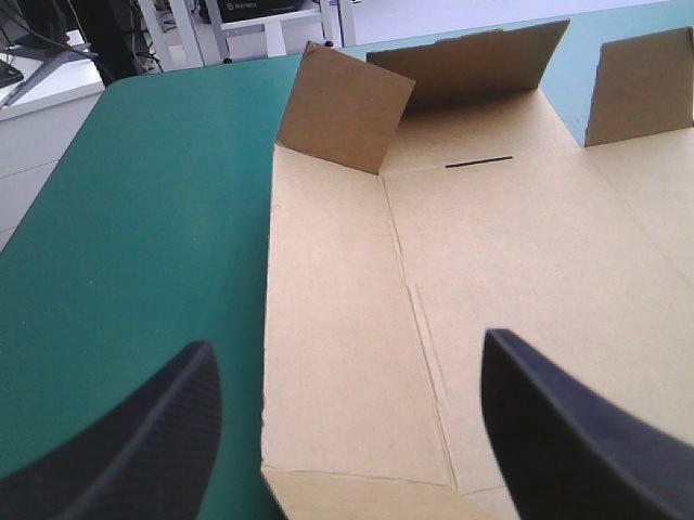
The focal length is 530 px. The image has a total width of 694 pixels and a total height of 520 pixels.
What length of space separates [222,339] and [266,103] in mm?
328

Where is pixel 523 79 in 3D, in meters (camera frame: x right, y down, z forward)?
(0.180, -0.154, 0.539)

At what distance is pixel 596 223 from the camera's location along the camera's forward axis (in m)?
0.40

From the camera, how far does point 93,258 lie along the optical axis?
413 millimetres

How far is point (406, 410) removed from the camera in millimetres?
291

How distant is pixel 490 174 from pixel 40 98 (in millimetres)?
963

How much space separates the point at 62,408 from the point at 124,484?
11.12 inches

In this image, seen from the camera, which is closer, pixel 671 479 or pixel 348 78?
pixel 671 479

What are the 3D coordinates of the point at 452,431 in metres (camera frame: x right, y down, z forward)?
(0.058, 0.105, 0.284)

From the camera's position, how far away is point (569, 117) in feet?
1.71

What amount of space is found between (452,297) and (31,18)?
1.44 meters

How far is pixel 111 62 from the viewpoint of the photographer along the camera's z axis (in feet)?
4.82

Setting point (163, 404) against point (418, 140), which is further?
point (418, 140)

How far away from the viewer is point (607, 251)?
1.231ft

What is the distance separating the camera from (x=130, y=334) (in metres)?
0.35

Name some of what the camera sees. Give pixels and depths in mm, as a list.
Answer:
- box (511, 248): 385 mm

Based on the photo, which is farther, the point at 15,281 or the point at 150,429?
the point at 15,281

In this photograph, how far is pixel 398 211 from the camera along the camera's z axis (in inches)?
16.83
